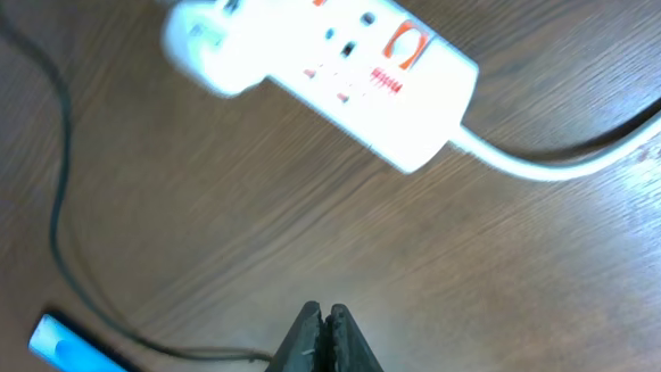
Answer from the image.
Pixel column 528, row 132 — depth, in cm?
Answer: roughly 21.6 cm
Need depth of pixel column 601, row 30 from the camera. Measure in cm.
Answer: roughly 18.9 cm
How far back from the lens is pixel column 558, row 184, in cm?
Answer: roughly 22.4 cm
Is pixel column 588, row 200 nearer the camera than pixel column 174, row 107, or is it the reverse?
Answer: pixel column 588, row 200
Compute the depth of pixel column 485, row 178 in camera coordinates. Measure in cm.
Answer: roughly 23.2 cm
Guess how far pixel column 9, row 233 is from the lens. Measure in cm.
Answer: roughly 34.9 cm
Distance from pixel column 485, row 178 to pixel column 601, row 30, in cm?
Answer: roughly 9.7 cm
